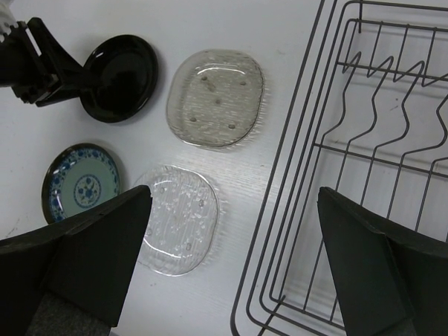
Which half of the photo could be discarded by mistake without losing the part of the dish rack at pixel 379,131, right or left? Left
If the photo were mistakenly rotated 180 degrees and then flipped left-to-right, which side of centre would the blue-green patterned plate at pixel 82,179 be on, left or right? Left
